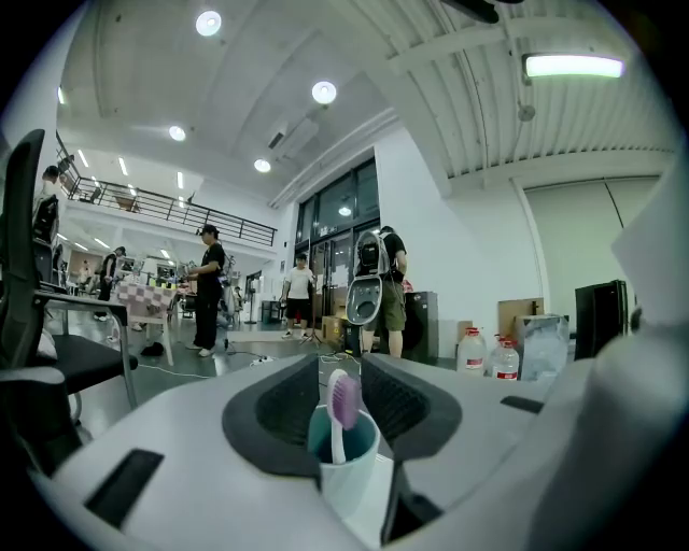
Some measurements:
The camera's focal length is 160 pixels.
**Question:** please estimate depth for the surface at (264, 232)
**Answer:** roughly 6007 millimeters

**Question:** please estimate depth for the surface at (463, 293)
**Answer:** roughly 2045 millimeters

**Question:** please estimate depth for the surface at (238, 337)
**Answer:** roughly 2824 millimeters

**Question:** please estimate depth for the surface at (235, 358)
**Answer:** roughly 1694 millimeters

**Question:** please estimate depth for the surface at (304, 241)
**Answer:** roughly 5402 millimeters

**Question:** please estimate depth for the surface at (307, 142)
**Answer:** roughly 4180 millimeters

